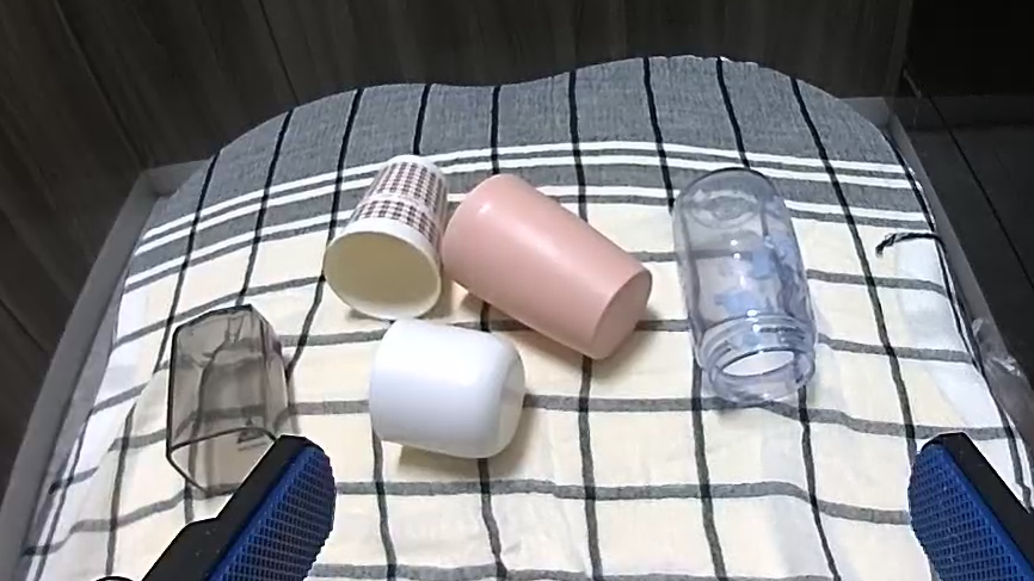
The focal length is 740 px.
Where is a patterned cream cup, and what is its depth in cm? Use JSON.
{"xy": [389, 239], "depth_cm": 40.6}
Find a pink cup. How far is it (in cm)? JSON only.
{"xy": [548, 261], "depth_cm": 39.5}
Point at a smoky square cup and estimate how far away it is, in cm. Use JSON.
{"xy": [225, 387], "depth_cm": 38.4}
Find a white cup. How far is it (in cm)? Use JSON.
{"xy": [448, 387], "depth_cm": 34.3}
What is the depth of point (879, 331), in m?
0.419
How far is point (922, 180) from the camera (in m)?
1.100
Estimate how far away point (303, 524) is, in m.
0.097
